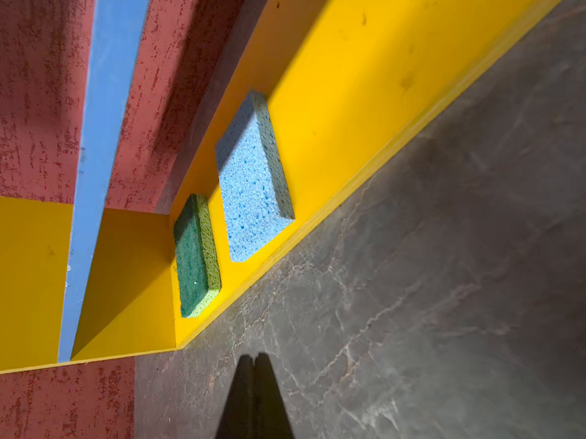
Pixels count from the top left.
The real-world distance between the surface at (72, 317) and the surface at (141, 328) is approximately 156 millimeters.
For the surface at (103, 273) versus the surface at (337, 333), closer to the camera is the surface at (337, 333).
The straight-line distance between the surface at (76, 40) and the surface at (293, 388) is 435 millimeters.
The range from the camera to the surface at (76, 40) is 310 millimeters.
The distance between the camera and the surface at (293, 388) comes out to 204 millimeters.
